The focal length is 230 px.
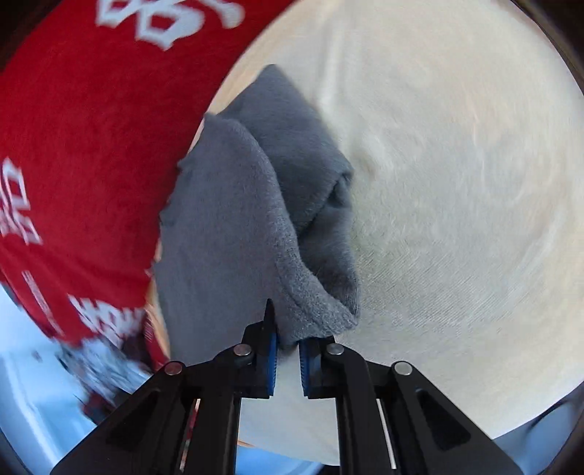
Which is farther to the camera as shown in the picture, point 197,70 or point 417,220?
point 197,70

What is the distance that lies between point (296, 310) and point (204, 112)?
11.53 inches

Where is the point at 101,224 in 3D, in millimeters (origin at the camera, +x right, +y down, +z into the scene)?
(-318, -41, 283)

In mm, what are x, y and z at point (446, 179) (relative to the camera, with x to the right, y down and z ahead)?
(91, -40, 101)

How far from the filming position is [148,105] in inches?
7.46

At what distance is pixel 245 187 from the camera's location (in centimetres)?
16.4

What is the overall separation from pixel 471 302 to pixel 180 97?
1.136 feet

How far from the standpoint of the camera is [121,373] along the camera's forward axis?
0.652m

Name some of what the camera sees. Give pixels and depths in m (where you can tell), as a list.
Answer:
- grey garment [225,219]: 0.188 m
- red printed fabric [91,128]

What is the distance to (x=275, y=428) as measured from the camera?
0.241 m

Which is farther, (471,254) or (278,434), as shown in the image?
(278,434)

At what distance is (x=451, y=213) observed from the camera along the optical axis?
103 millimetres

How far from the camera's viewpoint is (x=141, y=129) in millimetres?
211

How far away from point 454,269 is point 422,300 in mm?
28

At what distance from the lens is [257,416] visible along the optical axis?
260mm

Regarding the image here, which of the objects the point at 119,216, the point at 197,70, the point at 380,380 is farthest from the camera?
the point at 119,216

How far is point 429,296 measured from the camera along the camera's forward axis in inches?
4.59

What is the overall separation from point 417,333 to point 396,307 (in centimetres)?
2.5
